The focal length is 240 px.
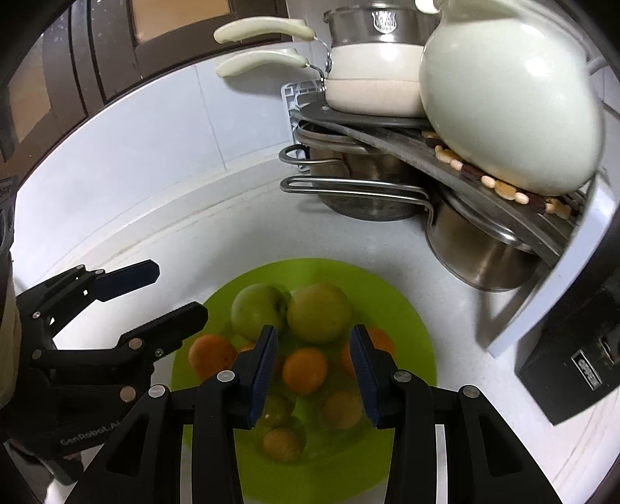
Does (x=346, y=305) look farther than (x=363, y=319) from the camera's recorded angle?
No

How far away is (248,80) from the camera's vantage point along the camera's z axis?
0.912ft

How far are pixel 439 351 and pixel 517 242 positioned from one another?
11.5cm

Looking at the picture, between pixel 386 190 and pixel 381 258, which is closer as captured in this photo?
pixel 386 190

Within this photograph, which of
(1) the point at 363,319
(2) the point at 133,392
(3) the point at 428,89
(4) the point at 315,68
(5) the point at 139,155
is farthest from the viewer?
(5) the point at 139,155

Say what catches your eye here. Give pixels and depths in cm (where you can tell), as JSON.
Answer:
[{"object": "green plate", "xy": [411, 322], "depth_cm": 18.1}, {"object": "black box", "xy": [570, 372]}]

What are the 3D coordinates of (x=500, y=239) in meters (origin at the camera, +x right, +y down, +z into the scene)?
(0.153, -0.022, 0.151)

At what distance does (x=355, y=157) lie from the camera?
0.235 meters

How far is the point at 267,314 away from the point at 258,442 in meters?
0.104

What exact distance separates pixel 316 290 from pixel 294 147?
197mm

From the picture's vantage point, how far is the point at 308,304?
0.175m

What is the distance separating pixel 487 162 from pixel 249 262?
0.259 m

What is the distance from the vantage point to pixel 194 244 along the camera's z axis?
31.8cm

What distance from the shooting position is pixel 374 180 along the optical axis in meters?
0.238

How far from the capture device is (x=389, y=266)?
24.9cm

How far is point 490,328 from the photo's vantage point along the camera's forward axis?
0.180 metres

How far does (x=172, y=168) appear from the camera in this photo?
0.319 meters

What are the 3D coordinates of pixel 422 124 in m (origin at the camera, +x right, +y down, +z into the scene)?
(0.103, -0.134, 0.180)
